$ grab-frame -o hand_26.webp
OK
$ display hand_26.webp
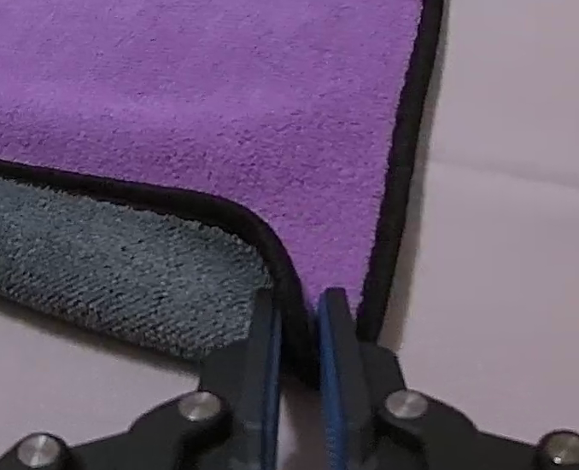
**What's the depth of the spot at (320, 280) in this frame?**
about 5.5 inches

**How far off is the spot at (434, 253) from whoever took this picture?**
about 5.8 inches

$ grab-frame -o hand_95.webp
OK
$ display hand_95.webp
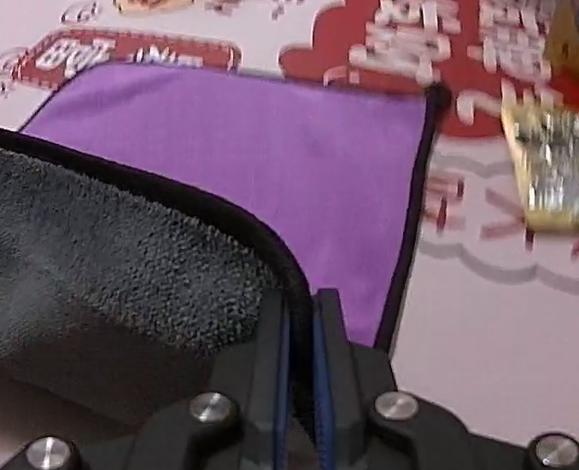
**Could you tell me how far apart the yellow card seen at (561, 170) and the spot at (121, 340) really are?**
about 11.2 inches

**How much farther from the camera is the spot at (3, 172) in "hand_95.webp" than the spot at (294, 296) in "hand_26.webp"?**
1.4 inches

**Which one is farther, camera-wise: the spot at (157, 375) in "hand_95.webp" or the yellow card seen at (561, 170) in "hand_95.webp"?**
the yellow card seen at (561, 170) in "hand_95.webp"

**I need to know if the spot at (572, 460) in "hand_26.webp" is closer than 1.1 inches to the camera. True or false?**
false

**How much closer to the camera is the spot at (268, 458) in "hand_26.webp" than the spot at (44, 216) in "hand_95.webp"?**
3.3 inches

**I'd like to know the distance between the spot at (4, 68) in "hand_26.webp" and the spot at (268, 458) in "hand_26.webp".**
about 7.4 inches

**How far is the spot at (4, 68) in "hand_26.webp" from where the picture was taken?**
about 7.3 inches

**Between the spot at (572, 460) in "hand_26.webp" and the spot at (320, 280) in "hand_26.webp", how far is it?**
about 3.3 inches

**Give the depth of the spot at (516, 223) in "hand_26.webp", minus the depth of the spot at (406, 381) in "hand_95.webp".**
-3.7 inches

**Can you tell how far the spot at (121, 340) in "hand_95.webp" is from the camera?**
about 6.0 inches

